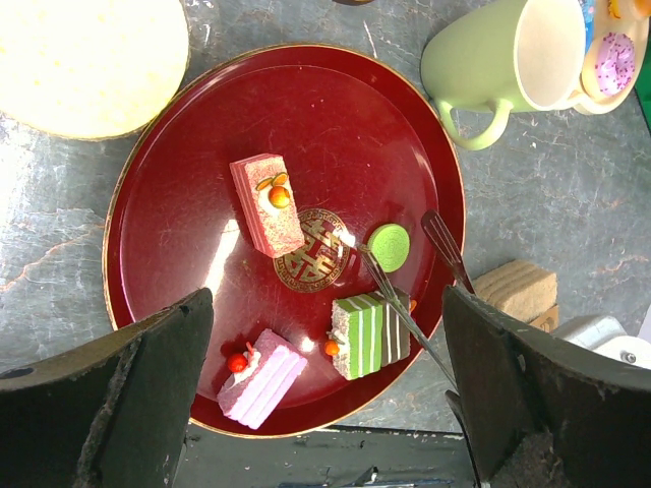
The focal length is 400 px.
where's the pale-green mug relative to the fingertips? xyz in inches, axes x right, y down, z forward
(4.7, -5.7, 4.3)
